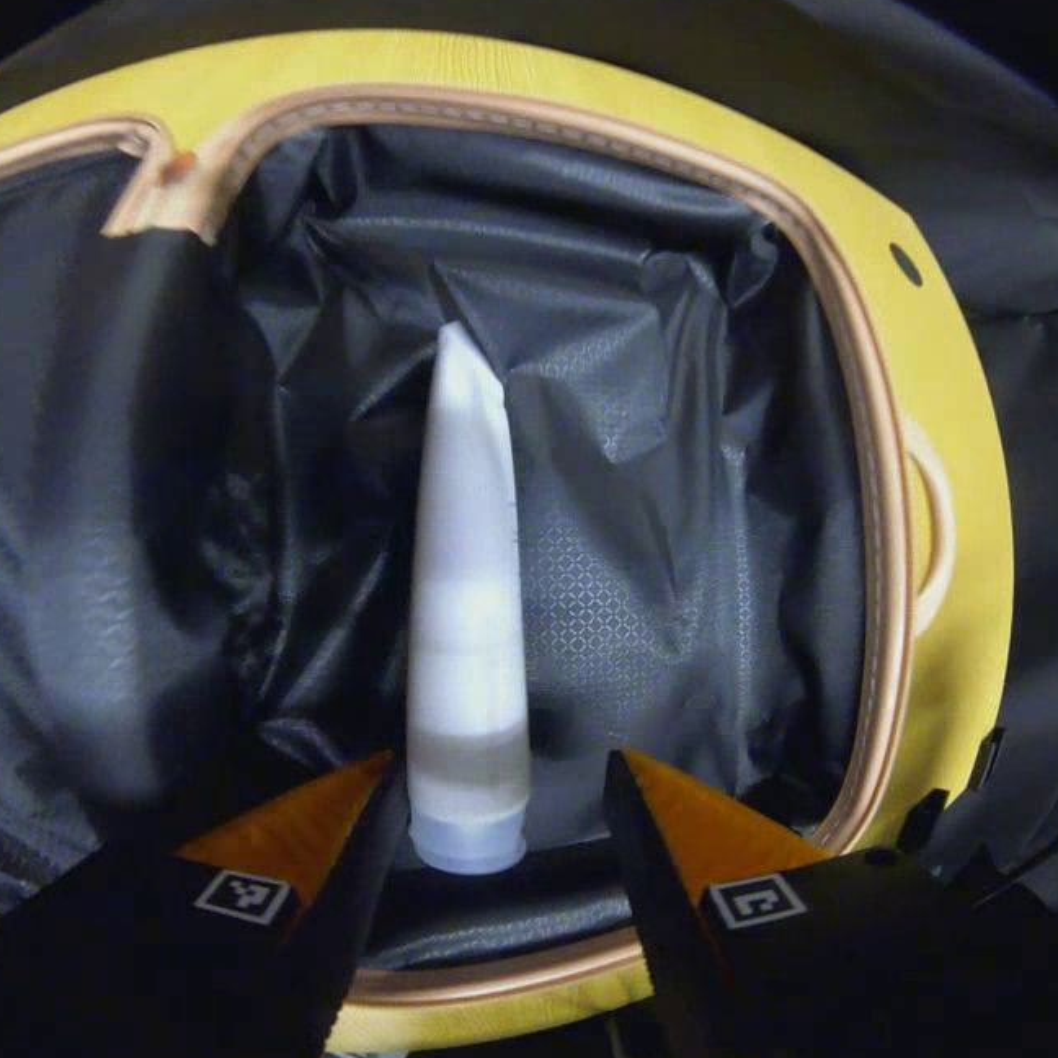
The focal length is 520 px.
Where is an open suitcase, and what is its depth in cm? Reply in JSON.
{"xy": [900, 492], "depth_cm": 14.6}
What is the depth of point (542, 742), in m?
0.173
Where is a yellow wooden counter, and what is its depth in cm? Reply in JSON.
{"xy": [957, 440], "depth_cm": 31.8}
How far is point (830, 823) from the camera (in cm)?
15.4
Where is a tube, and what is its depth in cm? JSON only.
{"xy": [466, 606], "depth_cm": 13.0}
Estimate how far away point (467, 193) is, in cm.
14.2
